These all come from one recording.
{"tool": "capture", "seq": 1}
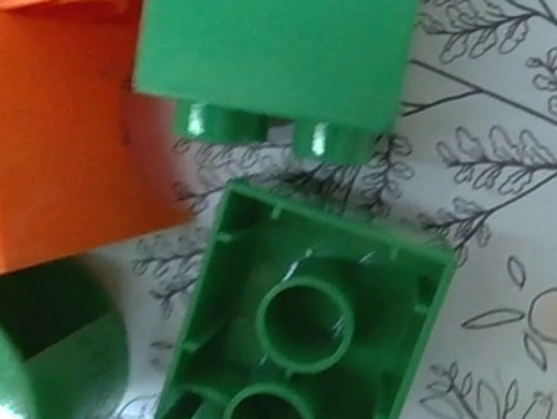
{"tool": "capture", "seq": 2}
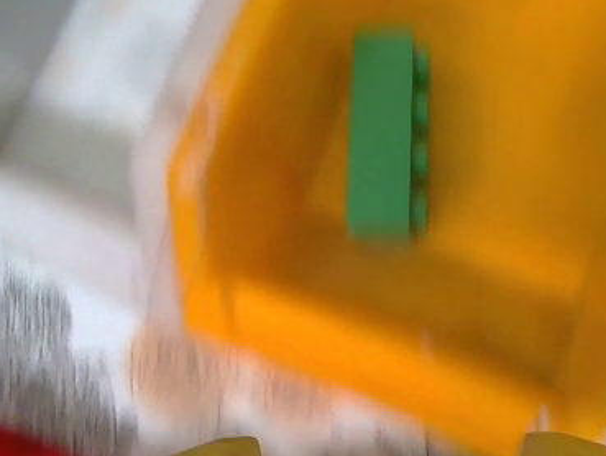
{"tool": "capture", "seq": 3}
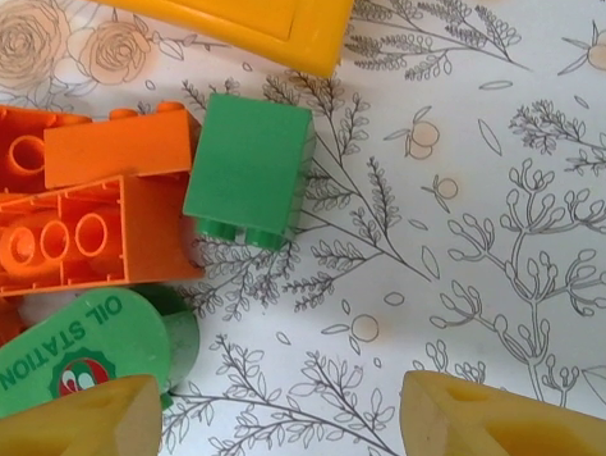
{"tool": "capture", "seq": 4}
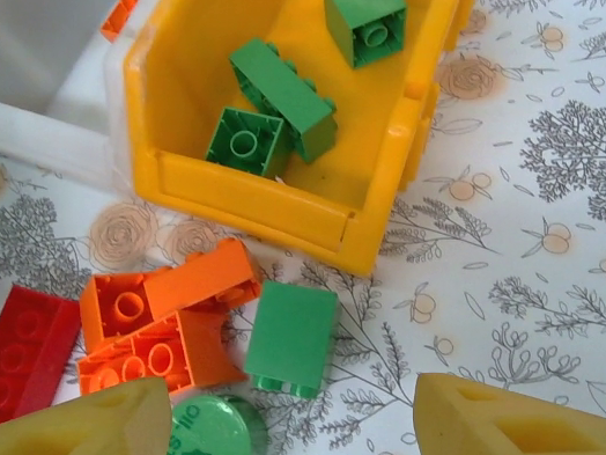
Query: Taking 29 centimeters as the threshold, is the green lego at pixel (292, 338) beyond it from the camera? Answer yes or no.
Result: No.
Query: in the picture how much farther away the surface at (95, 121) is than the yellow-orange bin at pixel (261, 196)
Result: Roughly 7.8 centimeters.
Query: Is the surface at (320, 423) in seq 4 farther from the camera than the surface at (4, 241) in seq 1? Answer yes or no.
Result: Yes.
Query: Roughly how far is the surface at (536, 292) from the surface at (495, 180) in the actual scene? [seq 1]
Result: Roughly 1.9 centimeters.
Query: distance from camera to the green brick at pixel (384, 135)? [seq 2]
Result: Roughly 19.1 centimeters.
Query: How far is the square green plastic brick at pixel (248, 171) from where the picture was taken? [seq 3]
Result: Roughly 14.6 centimeters.
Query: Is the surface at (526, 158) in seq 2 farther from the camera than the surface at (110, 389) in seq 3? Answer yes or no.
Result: Yes.
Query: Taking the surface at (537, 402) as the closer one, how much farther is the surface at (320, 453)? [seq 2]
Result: Roughly 5.4 centimeters.
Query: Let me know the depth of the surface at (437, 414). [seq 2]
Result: Roughly 17.2 centimeters.
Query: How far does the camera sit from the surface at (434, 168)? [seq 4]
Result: Roughly 23.2 centimeters.
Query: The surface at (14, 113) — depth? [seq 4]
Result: Roughly 22.7 centimeters.
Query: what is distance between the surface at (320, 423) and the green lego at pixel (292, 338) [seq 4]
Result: Roughly 4.6 centimeters.
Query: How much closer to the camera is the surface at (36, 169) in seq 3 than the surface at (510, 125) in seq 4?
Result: 6.9 centimeters.
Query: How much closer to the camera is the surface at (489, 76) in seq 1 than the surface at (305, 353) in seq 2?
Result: 7.5 centimeters.
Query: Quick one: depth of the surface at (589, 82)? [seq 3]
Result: Roughly 17.3 centimeters.
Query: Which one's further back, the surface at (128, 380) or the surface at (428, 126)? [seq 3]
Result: The surface at (428, 126).
